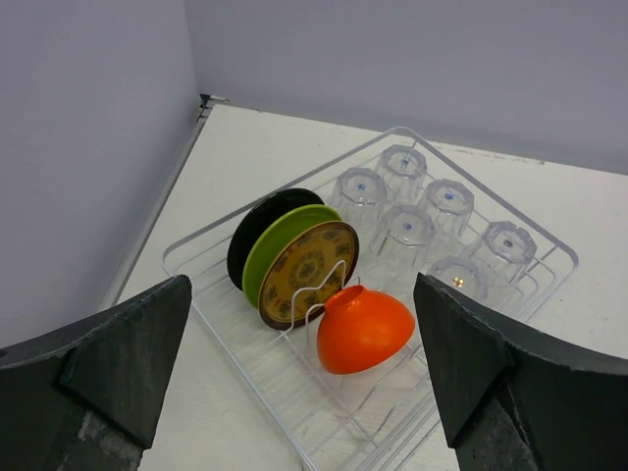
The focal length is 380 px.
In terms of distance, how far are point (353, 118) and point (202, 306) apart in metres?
0.471

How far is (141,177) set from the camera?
22.96 inches

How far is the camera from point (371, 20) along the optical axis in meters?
0.604

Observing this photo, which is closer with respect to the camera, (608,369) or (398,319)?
(608,369)

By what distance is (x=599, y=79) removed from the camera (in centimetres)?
63.2

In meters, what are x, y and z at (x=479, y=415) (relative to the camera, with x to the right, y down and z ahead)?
(0.039, 0.043, 0.093)

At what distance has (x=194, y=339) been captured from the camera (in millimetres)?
468

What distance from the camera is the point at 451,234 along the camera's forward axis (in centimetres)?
49.5

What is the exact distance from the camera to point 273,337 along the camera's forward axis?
1.574ft

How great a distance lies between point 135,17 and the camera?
1.604 ft

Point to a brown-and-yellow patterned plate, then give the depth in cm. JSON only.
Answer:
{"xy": [310, 273], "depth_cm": 45.9}

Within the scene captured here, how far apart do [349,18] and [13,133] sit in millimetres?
492

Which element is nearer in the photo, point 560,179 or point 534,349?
point 534,349

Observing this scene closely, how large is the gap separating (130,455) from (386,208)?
1.418ft

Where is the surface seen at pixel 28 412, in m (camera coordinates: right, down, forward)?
(-0.050, 0.030, 0.065)

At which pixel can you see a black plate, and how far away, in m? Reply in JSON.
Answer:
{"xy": [253, 233], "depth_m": 0.424}

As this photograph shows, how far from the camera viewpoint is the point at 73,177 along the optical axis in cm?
42.8

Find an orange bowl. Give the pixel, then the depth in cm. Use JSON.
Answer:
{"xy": [365, 330], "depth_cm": 37.8}

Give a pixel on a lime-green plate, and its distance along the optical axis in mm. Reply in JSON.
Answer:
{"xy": [279, 245], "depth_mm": 422}

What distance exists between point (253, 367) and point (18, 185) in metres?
0.304

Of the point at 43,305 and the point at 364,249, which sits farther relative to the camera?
the point at 364,249
